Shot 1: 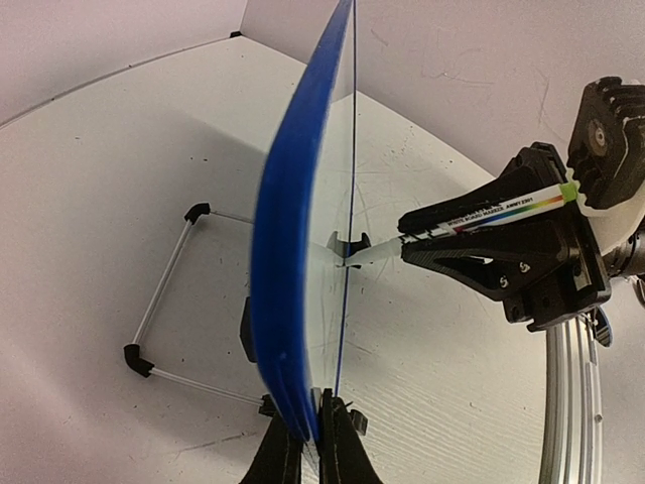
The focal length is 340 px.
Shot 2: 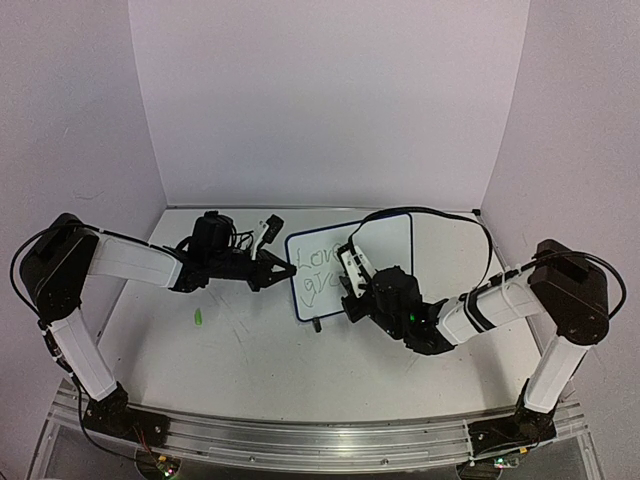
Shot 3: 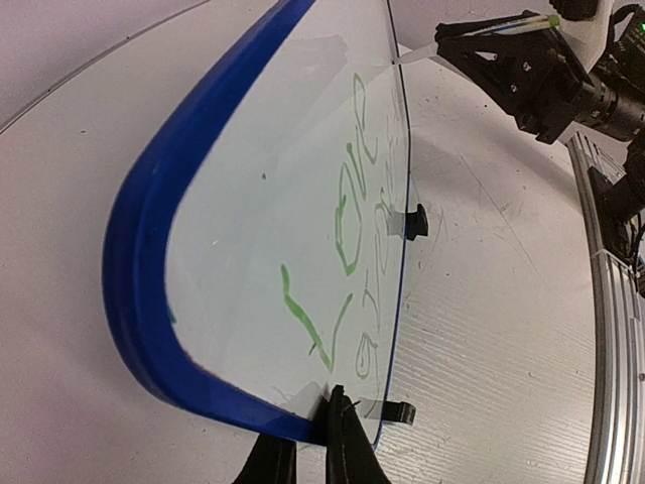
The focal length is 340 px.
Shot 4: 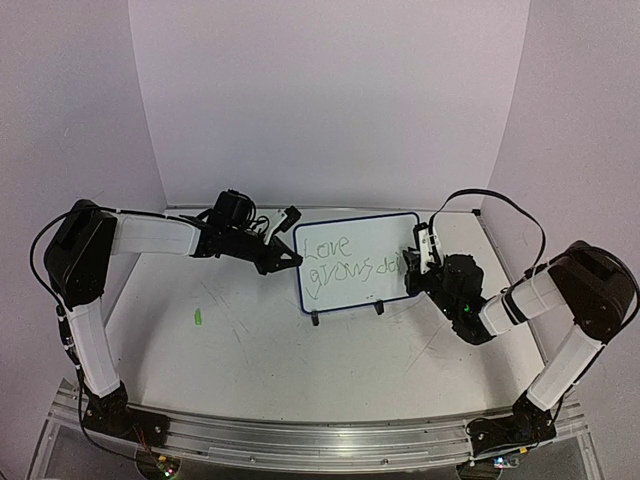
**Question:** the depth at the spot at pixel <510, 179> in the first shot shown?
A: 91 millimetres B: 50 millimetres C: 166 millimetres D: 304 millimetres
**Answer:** C

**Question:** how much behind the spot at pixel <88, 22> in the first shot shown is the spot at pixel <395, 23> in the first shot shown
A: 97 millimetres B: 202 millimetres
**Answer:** B

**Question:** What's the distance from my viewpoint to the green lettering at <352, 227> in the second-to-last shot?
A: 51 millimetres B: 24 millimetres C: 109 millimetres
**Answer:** C

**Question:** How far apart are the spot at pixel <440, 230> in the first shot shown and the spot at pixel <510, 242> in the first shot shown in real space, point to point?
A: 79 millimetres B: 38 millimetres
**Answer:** B

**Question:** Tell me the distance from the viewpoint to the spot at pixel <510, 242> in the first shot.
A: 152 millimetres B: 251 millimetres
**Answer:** A

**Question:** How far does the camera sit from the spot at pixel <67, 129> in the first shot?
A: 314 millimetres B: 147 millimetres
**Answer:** A

